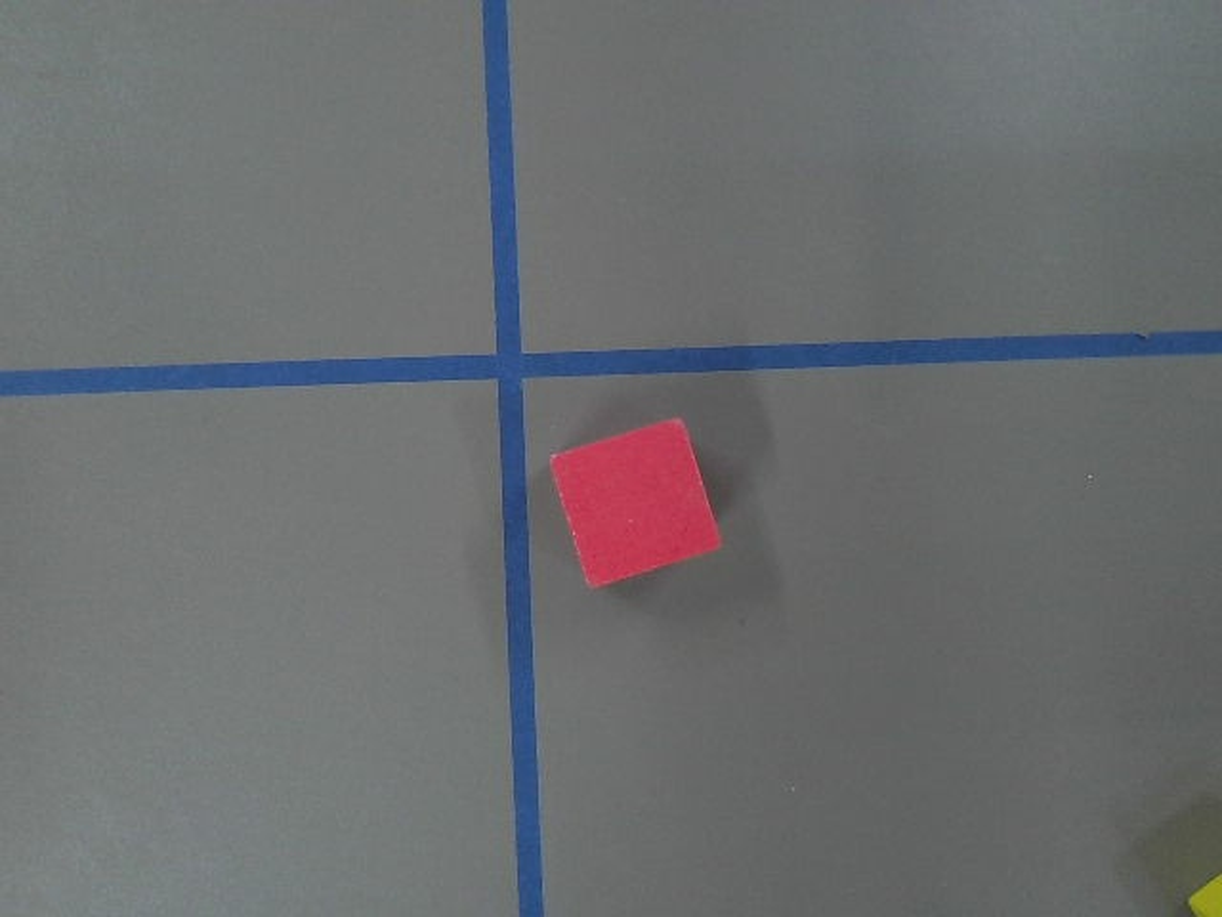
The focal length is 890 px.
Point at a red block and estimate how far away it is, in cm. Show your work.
Location: (634, 497)
Edges: (614, 435), (656, 569)
Apparent size = sqrt((656 - 614)^2 + (569 - 435)^2) = 140 px
Real size ≈ 4.9 cm
Distance = focal length * real size / apparent size = 890 * 4.9 / 140 = 31.1 cm
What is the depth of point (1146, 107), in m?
0.37
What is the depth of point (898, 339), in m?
0.36
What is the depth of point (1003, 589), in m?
0.37
